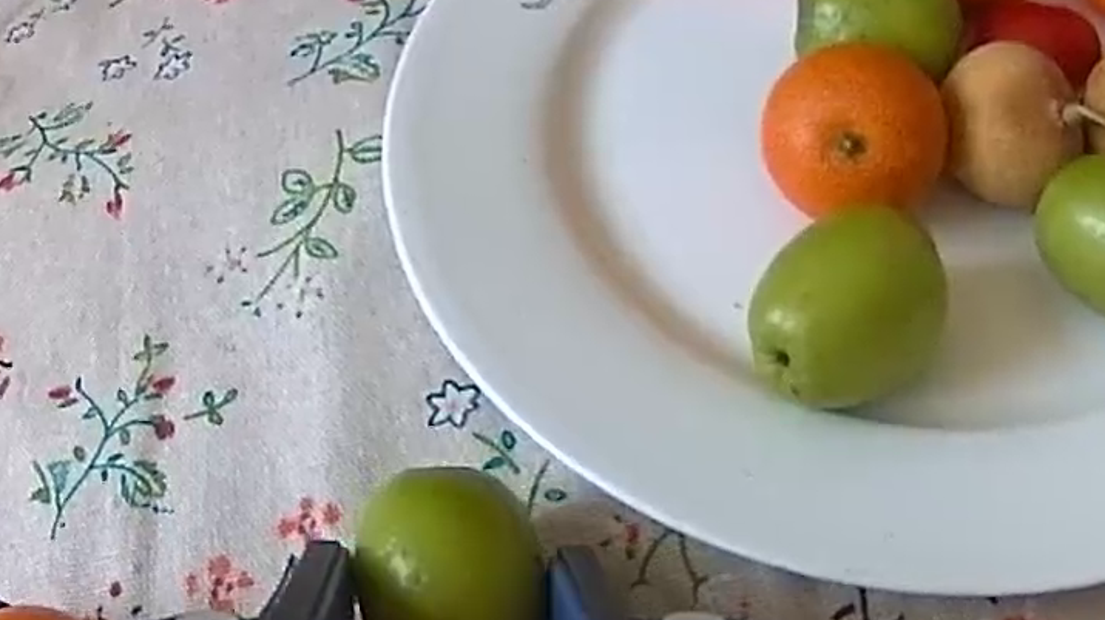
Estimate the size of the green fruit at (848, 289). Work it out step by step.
True size ≈ 3.0 cm
Edge pixels: (848, 208), (848, 407)
Size in the image = 407 - 208 = 199 px
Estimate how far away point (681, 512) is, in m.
0.156
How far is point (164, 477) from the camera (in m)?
0.205
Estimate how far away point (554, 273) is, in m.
0.194
